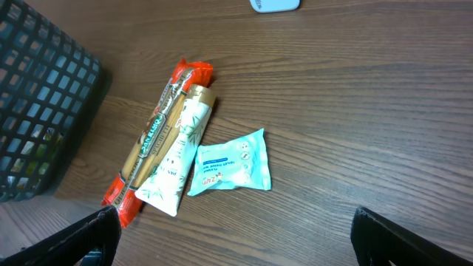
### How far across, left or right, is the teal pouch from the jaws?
6 millimetres left

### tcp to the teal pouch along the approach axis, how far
215 millimetres

